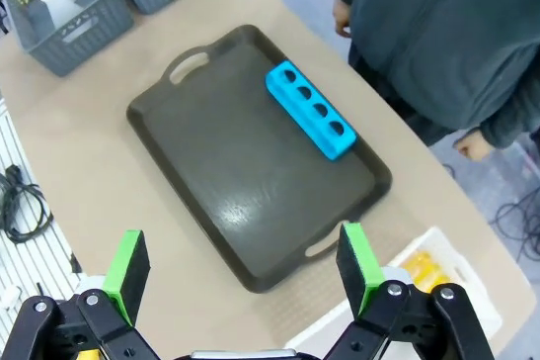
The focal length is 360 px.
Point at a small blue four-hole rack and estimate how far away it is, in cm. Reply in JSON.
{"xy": [311, 110], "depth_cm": 55.4}
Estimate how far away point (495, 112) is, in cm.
53.5
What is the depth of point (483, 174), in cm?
135.6
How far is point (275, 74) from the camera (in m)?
0.570
